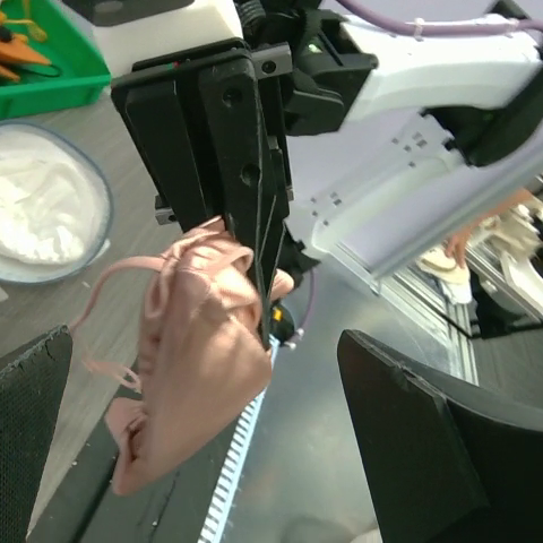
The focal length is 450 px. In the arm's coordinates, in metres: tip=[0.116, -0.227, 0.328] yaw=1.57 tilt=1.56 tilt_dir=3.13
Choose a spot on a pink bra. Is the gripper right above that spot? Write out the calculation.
Pink bra: at (203, 361)
Where the gripper would land: (198, 337)
Error right in the image ≈ 0.006 m
Error up in the image ≈ -0.004 m
Image right, in the arm's axes = (cos(yaw), sin(yaw)) = (cos(1.57), sin(1.57)) = (0.001, 1.000)
Image up, in the arm's axes = (-sin(yaw), cos(yaw)) = (-1.000, 0.001)
Move = error right × image right + error up × image up = 0.006 × (0.001, 1.000) + (-0.004) × (-1.000, 0.001) = (0.004, 0.006) m
Target = tip + move = (0.116, -0.227) + (0.004, 0.006) = (0.120, -0.221) m
Distance to move = √(0.004² + 0.006²) = 0.007 m
Lined up (within 0.02 m)? 0.007 < 0.02, so yes
